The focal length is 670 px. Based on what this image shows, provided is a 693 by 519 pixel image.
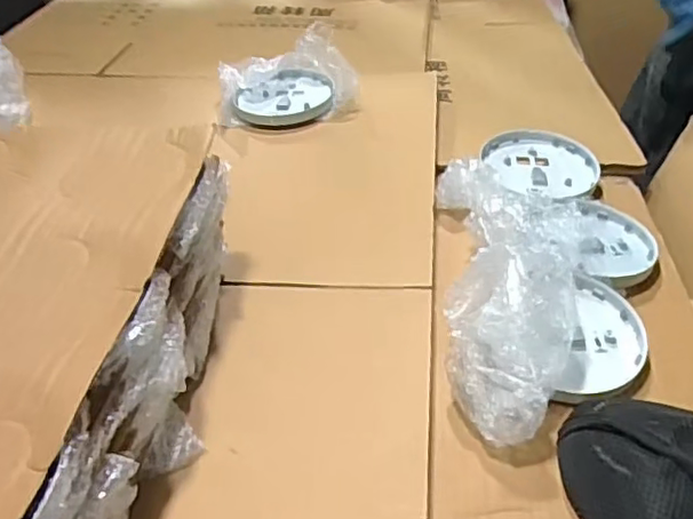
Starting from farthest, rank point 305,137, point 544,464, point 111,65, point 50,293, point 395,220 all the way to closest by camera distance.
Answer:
point 111,65 → point 305,137 → point 395,220 → point 544,464 → point 50,293

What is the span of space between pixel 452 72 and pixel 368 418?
0.70 meters

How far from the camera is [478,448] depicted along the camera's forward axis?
50.8 centimetres

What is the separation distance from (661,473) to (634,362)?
144 millimetres

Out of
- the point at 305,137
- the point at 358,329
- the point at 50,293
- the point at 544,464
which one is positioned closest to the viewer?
the point at 50,293

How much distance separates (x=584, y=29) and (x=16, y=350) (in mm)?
1739

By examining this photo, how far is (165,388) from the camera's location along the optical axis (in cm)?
44.6

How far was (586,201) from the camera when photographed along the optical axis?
2.377ft

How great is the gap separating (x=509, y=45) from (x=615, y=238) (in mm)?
545

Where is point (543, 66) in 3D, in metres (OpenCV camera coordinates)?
(0.311, -0.303, 1.053)

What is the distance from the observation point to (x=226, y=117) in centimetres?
85.6

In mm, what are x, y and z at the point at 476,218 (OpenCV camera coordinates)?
(127, -40, 653)

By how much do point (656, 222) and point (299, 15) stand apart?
2.304 ft

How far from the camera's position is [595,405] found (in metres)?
0.51

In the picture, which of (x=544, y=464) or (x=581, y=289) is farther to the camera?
(x=581, y=289)

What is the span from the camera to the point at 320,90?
0.90 m

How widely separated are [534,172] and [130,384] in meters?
0.55

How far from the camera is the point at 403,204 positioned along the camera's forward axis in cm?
72.2

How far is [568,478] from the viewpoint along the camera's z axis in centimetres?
47.0

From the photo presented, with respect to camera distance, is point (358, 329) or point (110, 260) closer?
point (110, 260)

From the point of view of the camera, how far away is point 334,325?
1.985 feet

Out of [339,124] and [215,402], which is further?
[339,124]

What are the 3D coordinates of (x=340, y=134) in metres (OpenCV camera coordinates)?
(-0.008, -0.155, 0.828)
